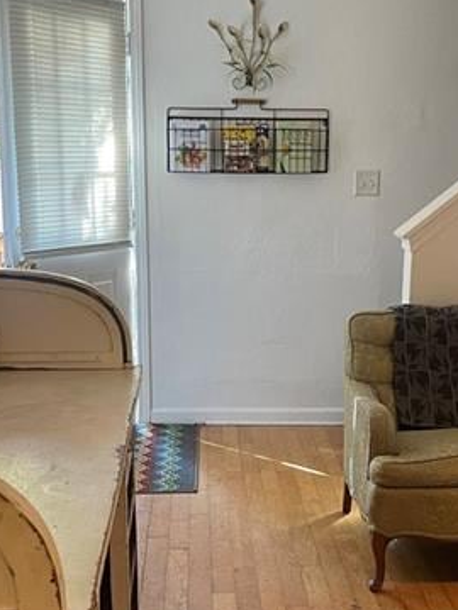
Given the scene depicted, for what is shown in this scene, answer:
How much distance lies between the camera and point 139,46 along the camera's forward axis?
4806 mm

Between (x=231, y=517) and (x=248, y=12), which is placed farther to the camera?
(x=248, y=12)

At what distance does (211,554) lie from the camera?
11.3 ft

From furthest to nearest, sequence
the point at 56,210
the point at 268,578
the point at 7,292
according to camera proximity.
the point at 56,210, the point at 268,578, the point at 7,292

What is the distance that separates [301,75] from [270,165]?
452 mm

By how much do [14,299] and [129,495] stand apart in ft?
2.04

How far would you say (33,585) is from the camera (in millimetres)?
1174

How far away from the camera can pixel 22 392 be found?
2.40 meters

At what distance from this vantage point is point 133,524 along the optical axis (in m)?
2.83

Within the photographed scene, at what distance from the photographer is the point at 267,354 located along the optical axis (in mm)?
5041

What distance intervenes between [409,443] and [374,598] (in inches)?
21.9

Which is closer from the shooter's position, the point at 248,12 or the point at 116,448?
the point at 116,448

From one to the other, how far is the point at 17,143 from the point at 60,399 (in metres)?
2.23

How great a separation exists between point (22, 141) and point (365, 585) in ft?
7.92

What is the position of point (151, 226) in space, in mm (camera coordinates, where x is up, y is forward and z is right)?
(388, 4937, -382)

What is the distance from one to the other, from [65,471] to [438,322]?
85.8 inches

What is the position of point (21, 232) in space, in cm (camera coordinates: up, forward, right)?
(31, 431, -90)

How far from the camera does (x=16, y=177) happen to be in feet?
14.0

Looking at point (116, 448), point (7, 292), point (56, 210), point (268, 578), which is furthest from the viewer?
point (56, 210)

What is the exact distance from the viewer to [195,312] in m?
5.01

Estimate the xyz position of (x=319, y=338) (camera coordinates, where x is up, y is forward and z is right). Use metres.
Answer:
(-0.17, 5.04, 0.47)

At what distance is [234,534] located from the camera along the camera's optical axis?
361cm

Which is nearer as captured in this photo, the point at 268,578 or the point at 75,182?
the point at 268,578
